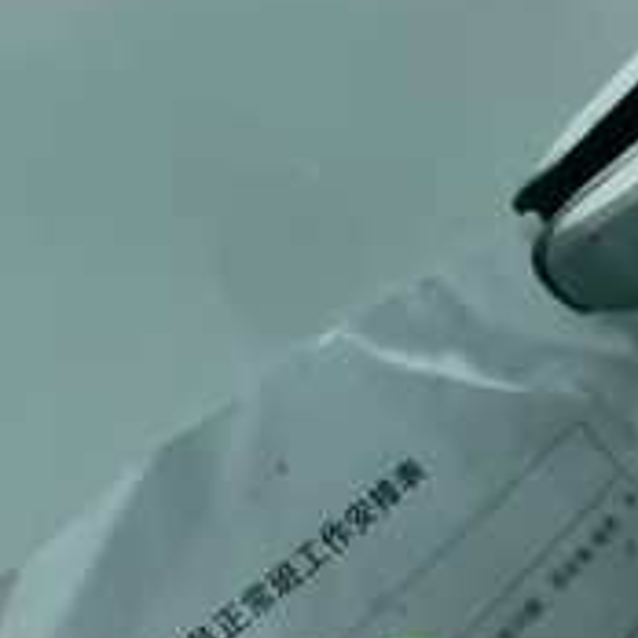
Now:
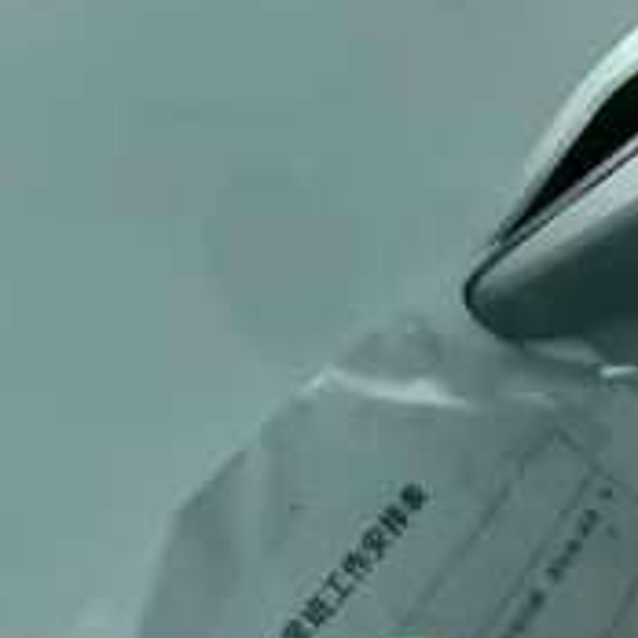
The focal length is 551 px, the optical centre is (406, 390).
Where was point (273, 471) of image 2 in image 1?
[271, 463]
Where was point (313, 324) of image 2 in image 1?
[320, 311]
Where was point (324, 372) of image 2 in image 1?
[330, 361]
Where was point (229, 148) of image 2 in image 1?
[240, 132]
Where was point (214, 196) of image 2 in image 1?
[223, 179]
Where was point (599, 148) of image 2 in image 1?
[625, 135]
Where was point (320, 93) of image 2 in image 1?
[336, 82]
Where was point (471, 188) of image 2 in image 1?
[489, 180]
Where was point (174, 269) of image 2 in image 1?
[177, 251]
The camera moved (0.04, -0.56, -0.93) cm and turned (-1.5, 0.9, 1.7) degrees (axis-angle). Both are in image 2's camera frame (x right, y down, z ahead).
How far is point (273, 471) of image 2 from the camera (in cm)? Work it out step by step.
Same point in image 1: (271, 463)
Lens distortion: small
Corrected for the turn = (271, 463) rotated by (1.5, -0.9, -1.7) degrees = (264, 453)
Shift in y = 453 - 471 = -18 px
Pixels from centre = 453 - 390 = 63 px
Depth = (focal length · move down - pixels from centre · move ahead) / shift = (551 · (-0.56) - 63 · (-0.93)) / (-18) = (-308.56 - (-58.59)) / (-18) = -249.97 / (-18) = 13.9 cm
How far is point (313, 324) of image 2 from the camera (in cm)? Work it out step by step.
Same point in image 1: (320, 311)
Lens distortion: small
Corrected for the turn = (320, 311) rotated by (1.5, -0.9, -1.7) degrees = (308, 299)
Shift in y = 299 - 324 = -25 px
Pixels from centre = 299 - 390 = -91 px
Depth = (focal length · move down - pixels from centre · move ahead) / shift = (551 · (-0.56) - (-91) · (-0.93)) / (-25) = (-308.56 - 84.63) / (-25) = -393.19 / (-25) = 15.7 cm
